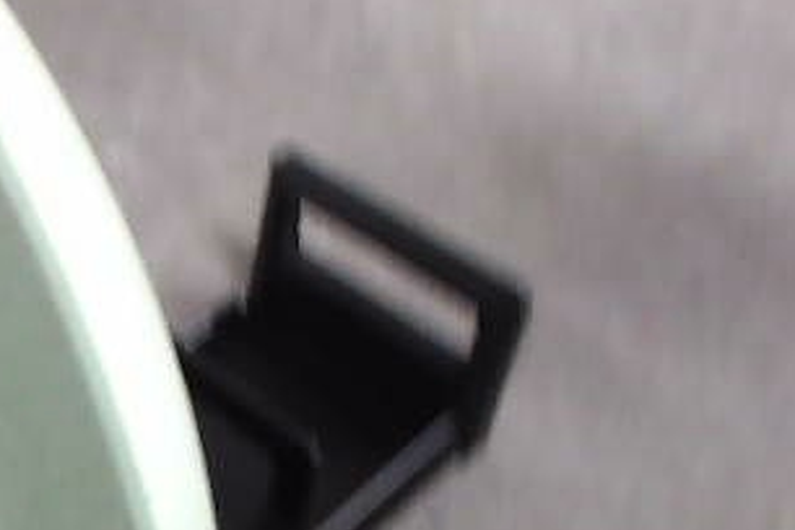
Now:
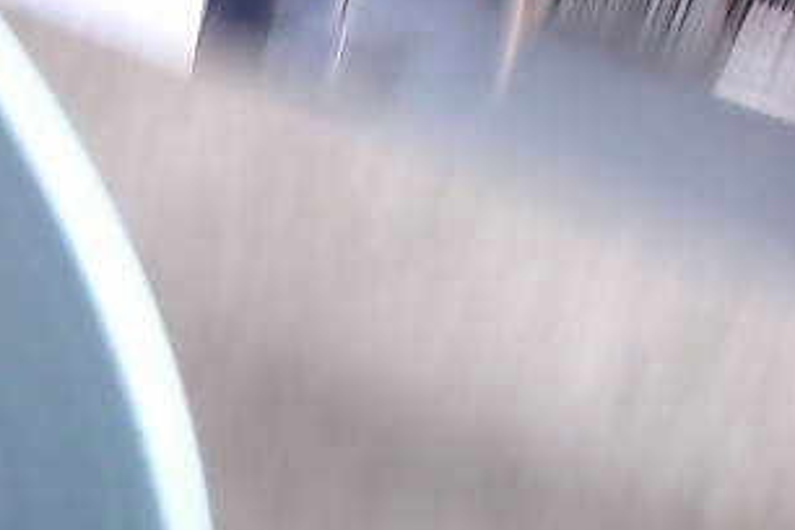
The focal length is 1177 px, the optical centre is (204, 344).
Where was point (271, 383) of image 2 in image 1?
[741, 147]
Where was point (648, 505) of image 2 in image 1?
out of view
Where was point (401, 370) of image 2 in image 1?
out of view
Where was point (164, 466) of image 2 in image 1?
moved
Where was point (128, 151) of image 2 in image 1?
out of view
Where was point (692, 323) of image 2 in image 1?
out of view
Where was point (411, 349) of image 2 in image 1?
out of view
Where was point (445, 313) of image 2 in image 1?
out of view
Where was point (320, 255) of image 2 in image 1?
out of view
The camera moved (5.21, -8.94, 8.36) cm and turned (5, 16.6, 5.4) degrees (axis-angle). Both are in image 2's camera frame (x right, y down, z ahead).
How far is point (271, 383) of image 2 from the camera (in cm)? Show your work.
Match in image 1: (741, 147)
Lens distortion: small
With the camera's turn undone = (741, 147) rotated by (-5, -16.6, -5.4) degrees = (351, 233)
Shift in y = 233 - 383 = -150 px
Pixels from centre = 233 - 344 = -111 px
Depth = (focal length × move down - pixels from centre × move ahead) / shift = (1177 × (-8.94) - (-111) × 8.36) / (-150) = (-10522.38 - (-927.96)) / (-150) = -9594.42 / (-150) = 64.0 cm
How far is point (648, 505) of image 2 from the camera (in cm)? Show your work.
Match in image 1: out of view, so can't triangulate
Estimated depth ≈ 61.8 cm
